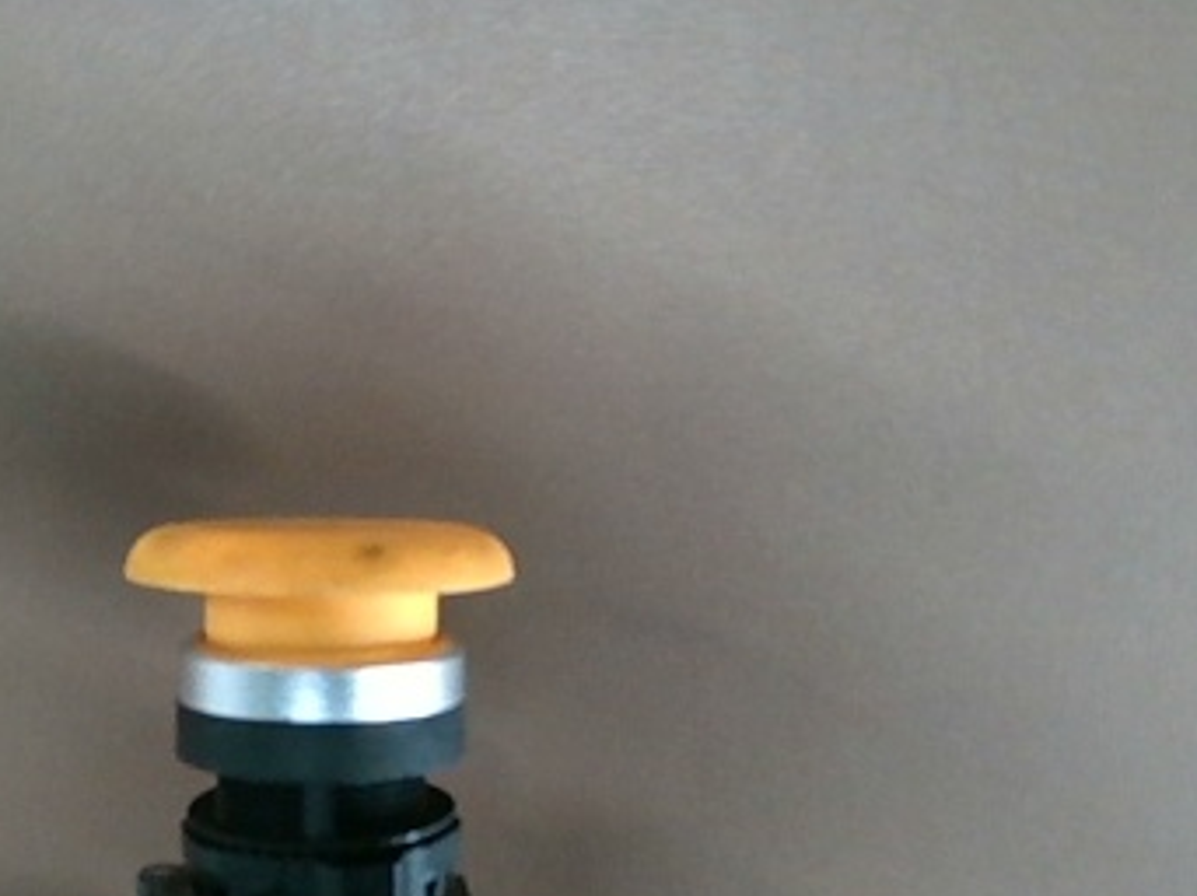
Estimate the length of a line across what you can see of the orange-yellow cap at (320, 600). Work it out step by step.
Real span ≈ 1.3 cm
Endpoints: (320, 519), (320, 656)
Span in the image = 656 − 519 = 137 px
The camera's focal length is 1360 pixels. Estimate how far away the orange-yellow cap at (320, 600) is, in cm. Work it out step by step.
Distance = focal length × real span ÷ span in the image = 1360 × 1.3 ÷ 137 = 12.9 cm
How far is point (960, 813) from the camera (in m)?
0.19
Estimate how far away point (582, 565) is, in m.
0.18
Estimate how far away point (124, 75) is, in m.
0.16
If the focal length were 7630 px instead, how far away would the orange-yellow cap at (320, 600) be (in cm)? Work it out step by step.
Distance = focal length × real span ÷ span in the image = 7630 × 1.3 ÷ 137 = 72.4 cm
